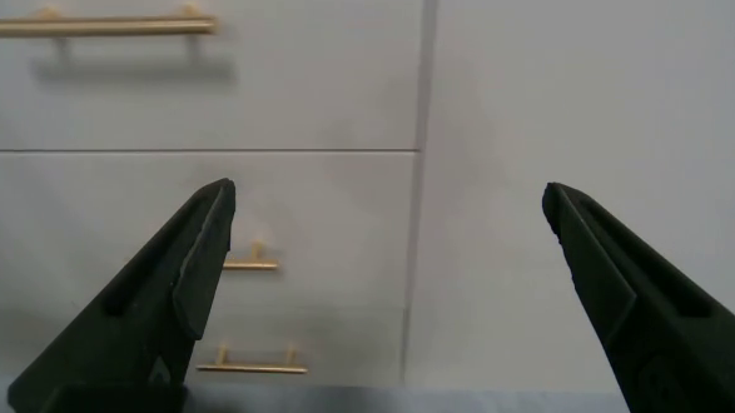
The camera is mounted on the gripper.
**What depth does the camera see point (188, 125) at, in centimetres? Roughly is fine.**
~33 centimetres

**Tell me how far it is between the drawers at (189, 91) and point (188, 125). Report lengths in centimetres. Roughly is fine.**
~3 centimetres

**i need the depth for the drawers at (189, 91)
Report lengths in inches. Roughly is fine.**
~12 inches

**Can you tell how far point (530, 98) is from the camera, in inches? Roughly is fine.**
~12 inches

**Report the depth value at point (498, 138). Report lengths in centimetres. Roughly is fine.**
~34 centimetres

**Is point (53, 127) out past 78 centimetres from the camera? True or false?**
false

